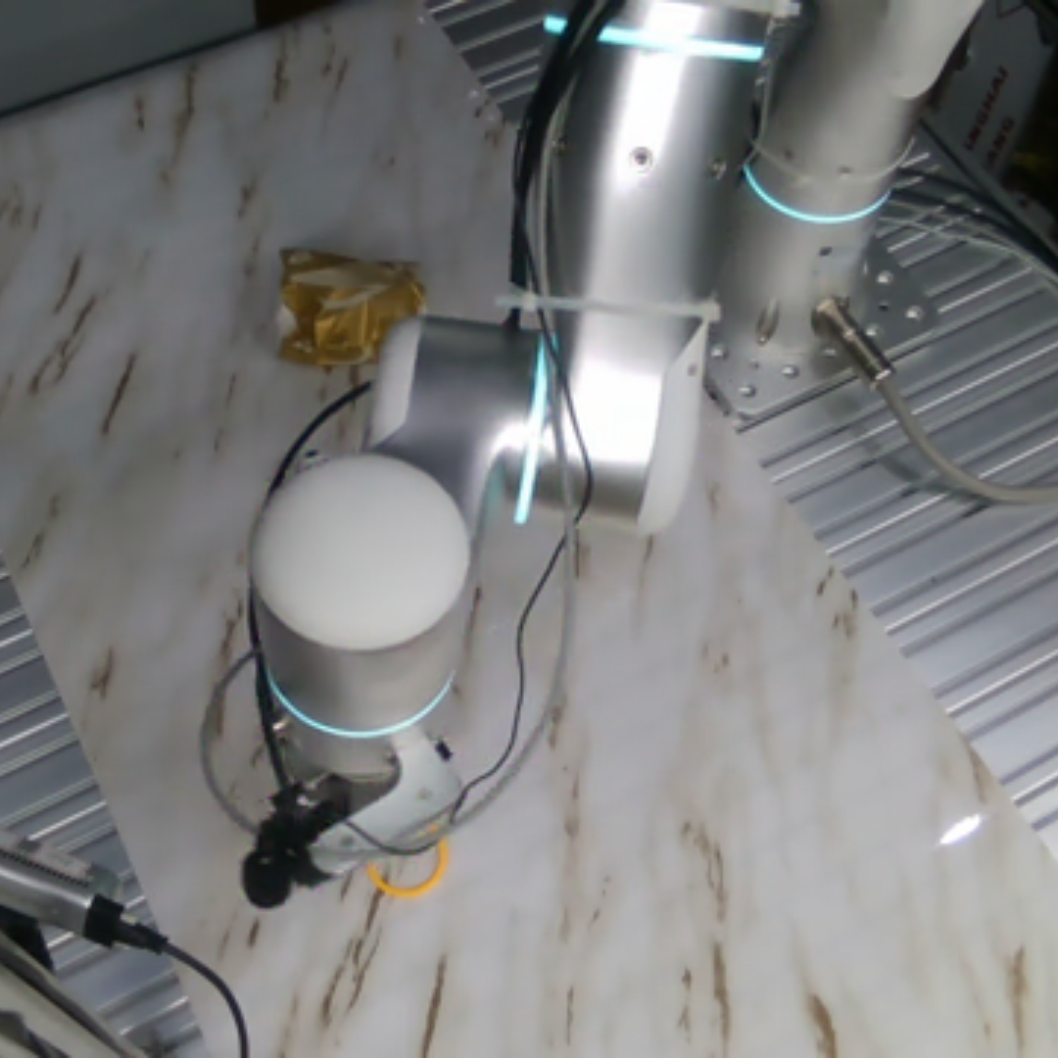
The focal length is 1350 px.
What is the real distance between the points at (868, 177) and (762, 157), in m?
0.083
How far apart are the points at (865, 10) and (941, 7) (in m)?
0.049
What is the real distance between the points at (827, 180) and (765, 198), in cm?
5.9
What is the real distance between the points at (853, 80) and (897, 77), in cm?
3.0
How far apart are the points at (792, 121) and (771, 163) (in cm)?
4.8
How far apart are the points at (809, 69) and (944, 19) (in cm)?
10.2
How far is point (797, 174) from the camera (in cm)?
105.3
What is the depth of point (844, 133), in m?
1.005
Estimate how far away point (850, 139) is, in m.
1.009
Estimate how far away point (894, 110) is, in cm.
99.0
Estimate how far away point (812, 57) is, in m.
0.974
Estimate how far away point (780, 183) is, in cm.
107.0
